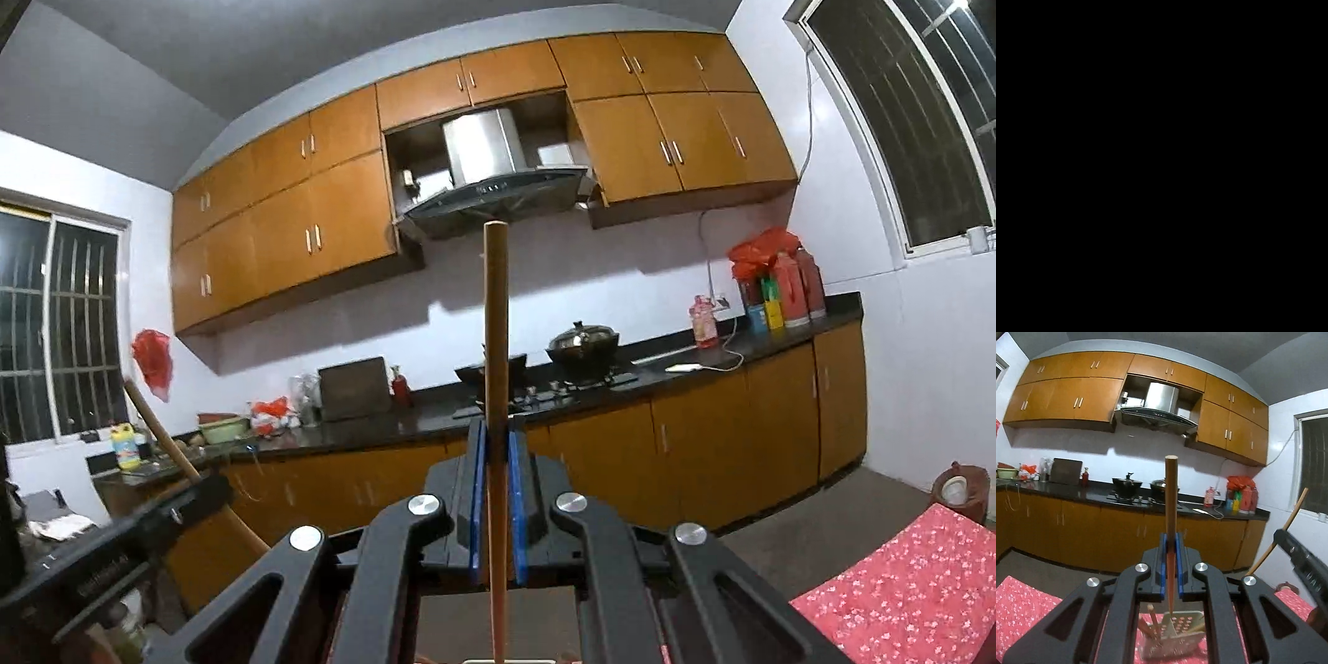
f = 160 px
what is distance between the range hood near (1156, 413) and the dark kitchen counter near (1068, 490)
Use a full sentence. Between the range hood near (1156, 413) and the dark kitchen counter near (1068, 490), the distance is 1.14 meters.
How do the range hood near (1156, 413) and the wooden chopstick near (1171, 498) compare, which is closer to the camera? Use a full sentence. Comparing the range hood near (1156, 413) and the wooden chopstick near (1171, 498), the smaller distance from the camera belongs to the wooden chopstick.
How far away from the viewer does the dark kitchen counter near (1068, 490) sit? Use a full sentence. The dark kitchen counter near (1068, 490) lies at roughly 1.37 meters from the camera.
